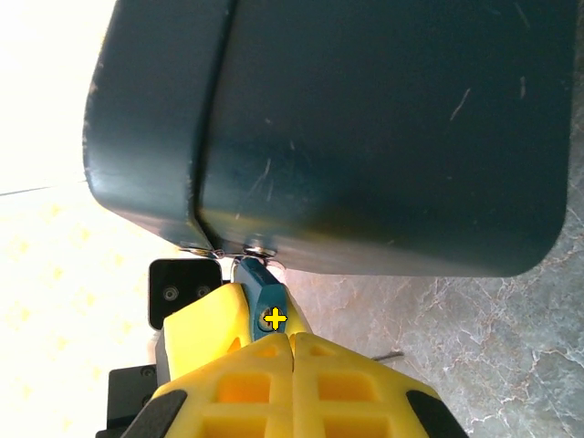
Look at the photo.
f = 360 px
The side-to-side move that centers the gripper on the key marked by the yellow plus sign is 0.7 centimeters to the left.
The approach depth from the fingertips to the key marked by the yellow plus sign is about 1.9 centimeters.
